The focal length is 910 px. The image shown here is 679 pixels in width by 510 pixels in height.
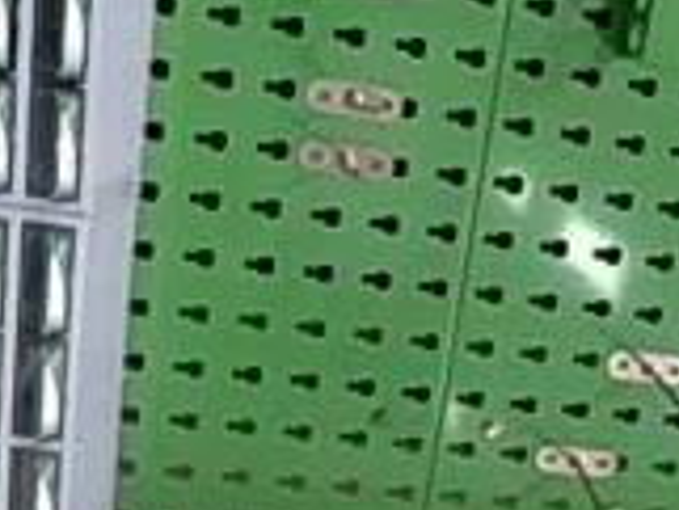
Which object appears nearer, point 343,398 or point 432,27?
point 432,27

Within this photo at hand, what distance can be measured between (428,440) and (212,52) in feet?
1.07

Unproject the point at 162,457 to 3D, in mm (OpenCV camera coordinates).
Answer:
(-129, 152, 708)

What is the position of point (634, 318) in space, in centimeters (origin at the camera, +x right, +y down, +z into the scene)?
(22.5, 4.8, 67.0)

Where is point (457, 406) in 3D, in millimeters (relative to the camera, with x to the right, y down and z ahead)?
(92, 117, 693)

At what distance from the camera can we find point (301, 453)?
707 mm

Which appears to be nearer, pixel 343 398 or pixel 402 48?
pixel 402 48

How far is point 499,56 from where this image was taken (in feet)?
2.05

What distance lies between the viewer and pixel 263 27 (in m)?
0.63

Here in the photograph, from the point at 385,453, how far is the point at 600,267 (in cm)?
21.8

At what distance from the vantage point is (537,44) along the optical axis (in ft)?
2.04

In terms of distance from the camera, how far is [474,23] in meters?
0.62

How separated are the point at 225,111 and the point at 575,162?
247 millimetres

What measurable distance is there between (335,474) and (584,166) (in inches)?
11.88

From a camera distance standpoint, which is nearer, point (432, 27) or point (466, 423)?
point (432, 27)

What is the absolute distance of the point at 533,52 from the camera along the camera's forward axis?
2.048ft

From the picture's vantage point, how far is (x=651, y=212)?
646mm

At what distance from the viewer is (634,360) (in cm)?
67.9

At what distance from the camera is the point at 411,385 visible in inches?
27.16

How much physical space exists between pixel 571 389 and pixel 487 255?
129mm

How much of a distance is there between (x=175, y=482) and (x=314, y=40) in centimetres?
34.6
